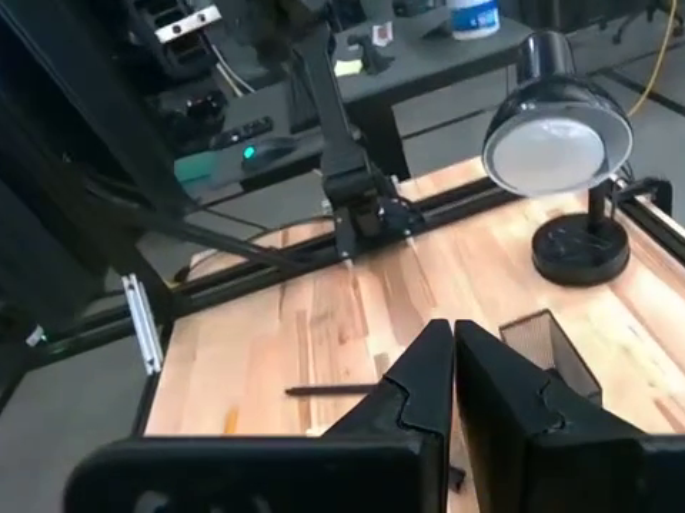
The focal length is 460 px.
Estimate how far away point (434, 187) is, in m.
0.875
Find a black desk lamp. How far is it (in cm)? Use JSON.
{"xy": [558, 140], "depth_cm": 37.7}
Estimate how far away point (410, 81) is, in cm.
97.2
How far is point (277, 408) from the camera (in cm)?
57.3
